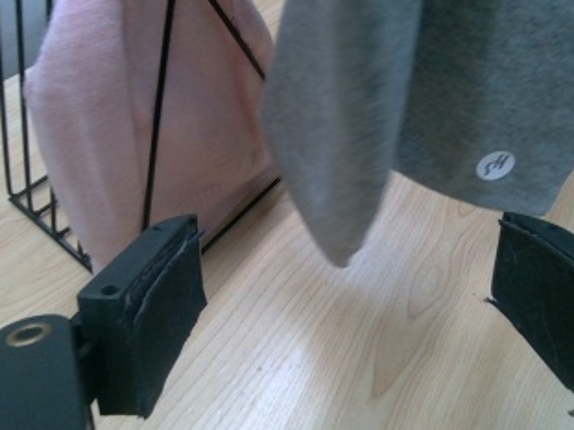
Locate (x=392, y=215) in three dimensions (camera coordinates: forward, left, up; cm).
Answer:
(30.3, -8.1, 0.0)

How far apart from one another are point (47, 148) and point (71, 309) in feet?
0.44

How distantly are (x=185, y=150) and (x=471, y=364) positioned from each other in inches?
8.26

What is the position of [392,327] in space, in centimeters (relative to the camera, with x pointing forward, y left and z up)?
(24.9, -6.6, -7.1)

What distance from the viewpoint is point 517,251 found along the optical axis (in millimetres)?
88

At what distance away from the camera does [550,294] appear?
7.7 centimetres

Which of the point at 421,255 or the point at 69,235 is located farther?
the point at 69,235

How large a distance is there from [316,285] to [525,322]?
187 millimetres

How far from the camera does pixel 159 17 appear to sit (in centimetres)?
17.8

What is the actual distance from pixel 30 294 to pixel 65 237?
4.6cm

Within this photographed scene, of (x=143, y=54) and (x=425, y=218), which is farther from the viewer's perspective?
(x=425, y=218)

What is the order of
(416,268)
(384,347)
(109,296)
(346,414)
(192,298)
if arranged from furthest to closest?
(416,268) > (384,347) > (346,414) > (192,298) > (109,296)

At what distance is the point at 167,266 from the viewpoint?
0.08 m

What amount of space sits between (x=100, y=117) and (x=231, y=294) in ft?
0.46

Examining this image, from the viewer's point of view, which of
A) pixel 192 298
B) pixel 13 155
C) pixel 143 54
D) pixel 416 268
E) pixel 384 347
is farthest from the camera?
pixel 13 155

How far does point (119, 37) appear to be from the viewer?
0.521 ft

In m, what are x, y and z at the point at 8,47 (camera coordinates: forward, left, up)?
(1.584, 1.081, 0.653)

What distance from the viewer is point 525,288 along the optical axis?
86 millimetres

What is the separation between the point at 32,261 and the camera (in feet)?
0.95

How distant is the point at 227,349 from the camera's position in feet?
0.80

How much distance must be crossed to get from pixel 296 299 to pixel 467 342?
110 mm

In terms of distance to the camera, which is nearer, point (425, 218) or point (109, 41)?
point (109, 41)

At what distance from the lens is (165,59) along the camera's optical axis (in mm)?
187
